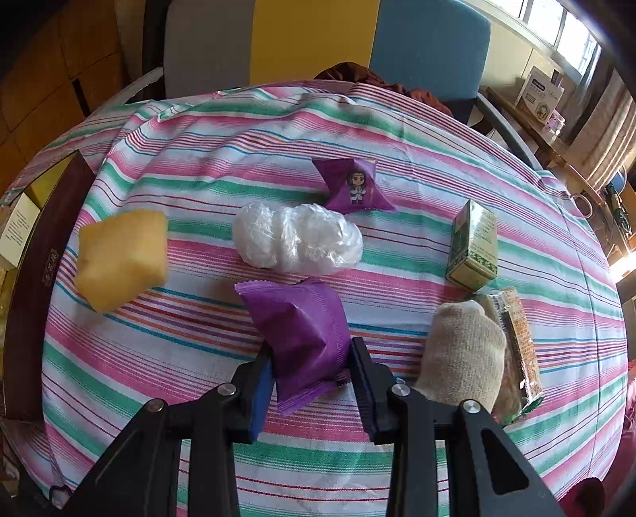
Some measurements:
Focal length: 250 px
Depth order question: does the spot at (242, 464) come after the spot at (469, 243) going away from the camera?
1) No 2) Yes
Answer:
1
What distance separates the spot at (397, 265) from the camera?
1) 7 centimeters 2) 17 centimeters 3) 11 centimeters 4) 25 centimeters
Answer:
2
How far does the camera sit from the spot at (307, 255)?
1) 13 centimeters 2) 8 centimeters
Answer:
1
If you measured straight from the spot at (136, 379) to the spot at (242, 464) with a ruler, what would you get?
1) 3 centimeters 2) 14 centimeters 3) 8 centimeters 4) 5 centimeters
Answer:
3
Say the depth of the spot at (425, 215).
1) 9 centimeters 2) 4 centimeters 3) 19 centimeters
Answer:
3
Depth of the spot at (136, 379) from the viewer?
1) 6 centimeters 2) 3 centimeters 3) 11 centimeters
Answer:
3
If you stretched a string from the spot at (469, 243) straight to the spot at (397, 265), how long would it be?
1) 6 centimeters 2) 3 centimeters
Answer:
1
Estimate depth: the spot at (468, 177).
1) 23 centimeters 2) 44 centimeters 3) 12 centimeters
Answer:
1
